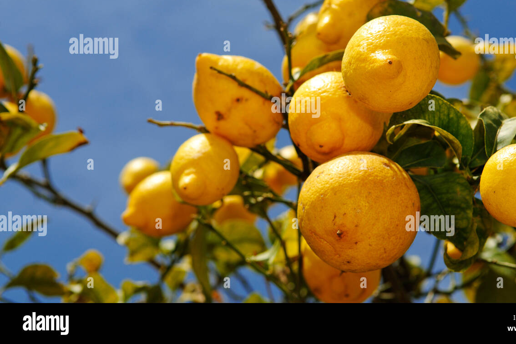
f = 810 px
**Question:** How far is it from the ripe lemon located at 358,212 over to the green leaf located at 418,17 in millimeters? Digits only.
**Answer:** 179

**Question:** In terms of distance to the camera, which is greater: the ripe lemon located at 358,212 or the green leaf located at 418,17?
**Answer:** green leaf

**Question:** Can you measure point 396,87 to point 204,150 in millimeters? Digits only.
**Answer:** 156

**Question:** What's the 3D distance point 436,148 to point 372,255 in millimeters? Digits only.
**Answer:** 111

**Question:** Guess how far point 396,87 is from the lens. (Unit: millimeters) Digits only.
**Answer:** 479

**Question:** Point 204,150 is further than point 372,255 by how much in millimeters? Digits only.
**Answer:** 85

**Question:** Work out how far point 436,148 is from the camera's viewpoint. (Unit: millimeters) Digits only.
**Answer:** 557

